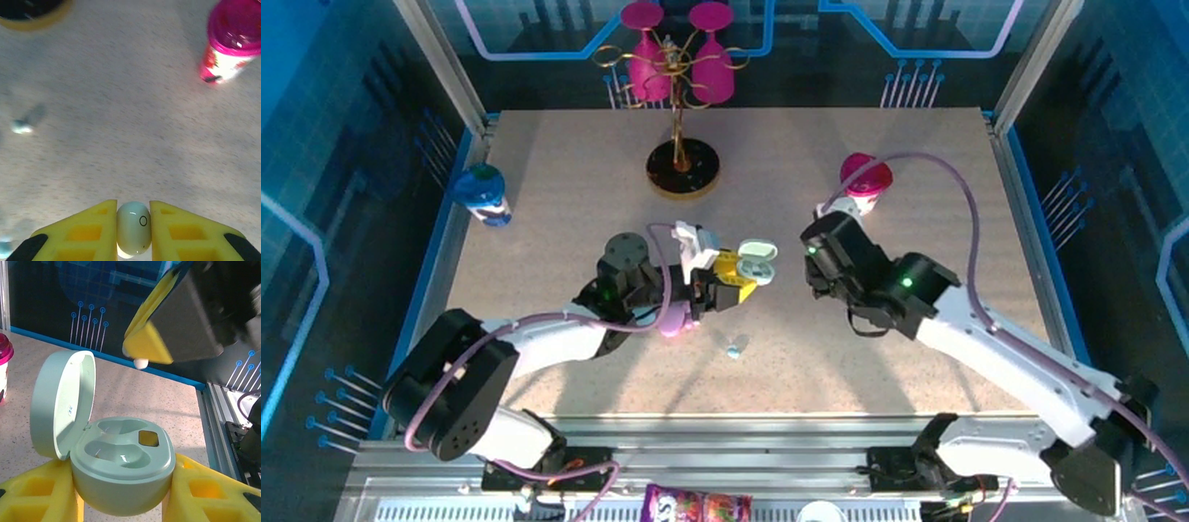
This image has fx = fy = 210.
**Question:** Does pixel x=87, y=446 lie farther from the camera than pixel x=14, y=278? True or false?
**Answer:** false

**Question:** Does pixel x=198, y=386 lie farther from the camera than pixel x=206, y=471? True or false?
**Answer:** true

**Question:** Does pixel x=72, y=447 lie farther from the camera than pixel x=236, y=376? True or false?
**Answer:** false

**Question:** Does pixel x=224, y=413 lie farther from the camera than the charging case at x=125, y=462? True or false?
**Answer:** true

**Question:** Quick check: how far is the charging case at x=125, y=462 from pixel x=206, y=471? [meters]
**Answer:** 0.028 m

